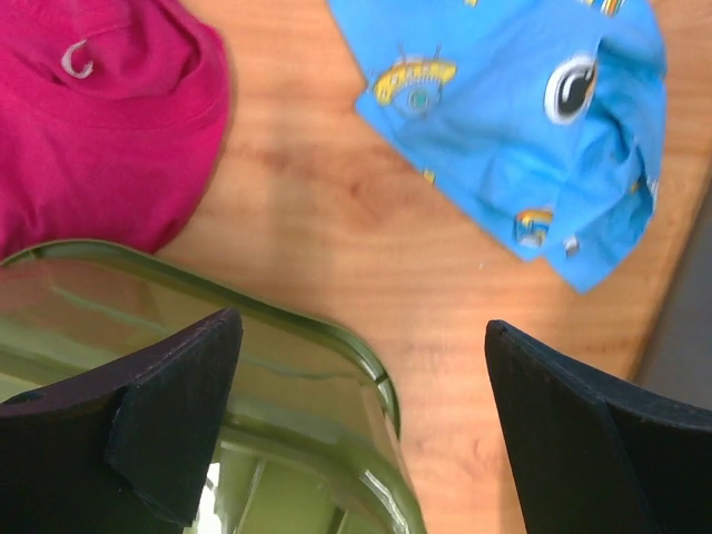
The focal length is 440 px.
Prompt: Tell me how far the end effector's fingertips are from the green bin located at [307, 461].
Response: 5.0 cm.

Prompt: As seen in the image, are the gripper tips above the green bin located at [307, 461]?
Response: Yes.

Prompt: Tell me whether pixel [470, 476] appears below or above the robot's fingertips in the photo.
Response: Below.

